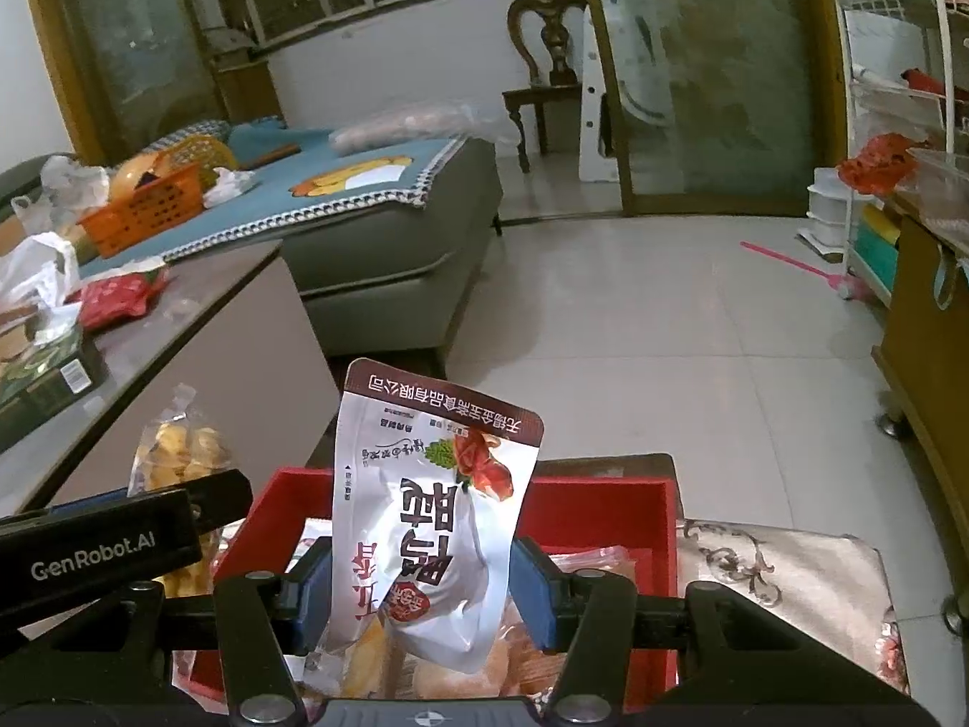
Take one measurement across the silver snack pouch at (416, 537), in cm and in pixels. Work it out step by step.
Real size ≈ 7.3 cm
Edge pixels: (395, 638), (449, 382)
Size in the image = √((449 − 395)² + (638 − 382)²) = 262 px
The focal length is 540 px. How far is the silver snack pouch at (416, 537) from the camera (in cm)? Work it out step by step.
Distance = focal length × real size ÷ size in the image = 540 × 7.3 ÷ 262 = 15.0 cm
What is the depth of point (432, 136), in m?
1.019
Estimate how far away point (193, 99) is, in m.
1.689
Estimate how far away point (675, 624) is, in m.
0.081
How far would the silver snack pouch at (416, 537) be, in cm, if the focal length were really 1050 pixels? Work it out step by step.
Distance = focal length × real size ÷ size in the image = 1050 × 7.3 ÷ 262 = 29.3 cm
